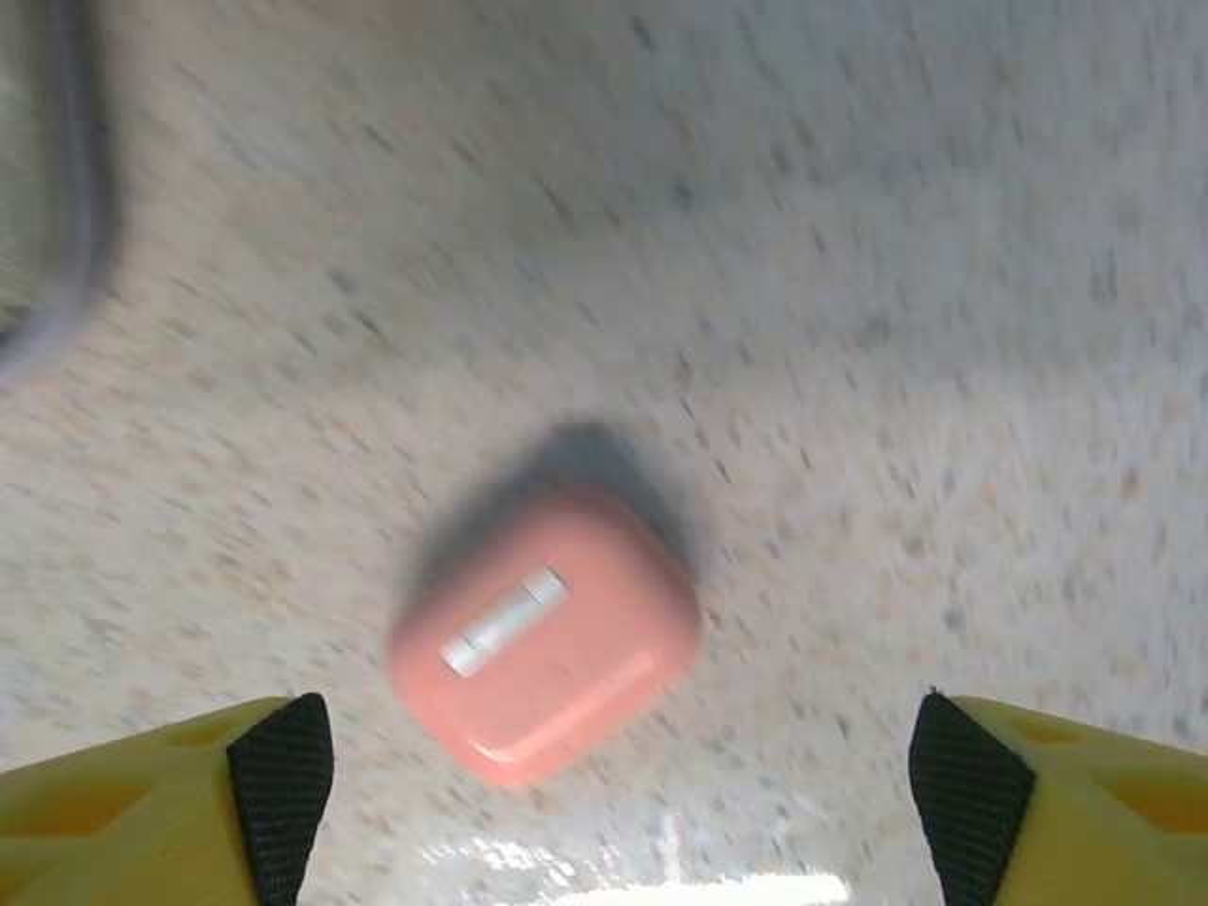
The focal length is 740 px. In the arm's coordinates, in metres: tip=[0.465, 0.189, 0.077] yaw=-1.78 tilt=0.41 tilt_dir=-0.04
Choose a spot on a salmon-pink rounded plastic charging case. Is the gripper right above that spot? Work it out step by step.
Salmon-pink rounded plastic charging case: at (569, 621)
Going straight down, the gripper lands at: (633, 635)
Error right in the picture: about -0.012 m
Error up in the picture: about 0.002 m
Picture right, in the arm's axes = (cos(yaw), sin(yaw)) = (cos(-1.78), sin(-1.78)) = (-0.208, -0.978)
Picture up, in the arm's axes = (-sin(yaw), cos(yaw)) = (0.978, -0.208)
Move = error right * picture right + error up * picture up = -0.012 * (-0.208, -0.978) + 0.002 * (0.978, -0.208) = (0.004, 0.011) m
Target = tip + move = (0.465, 0.189) + (0.004, 0.011) = (0.469, 0.200) m
Distance to move = sqrt(0.004^2 + 0.011^2) = 0.012 m
Lined up (within 0.02 m)? 0.012 < 0.02, so yes
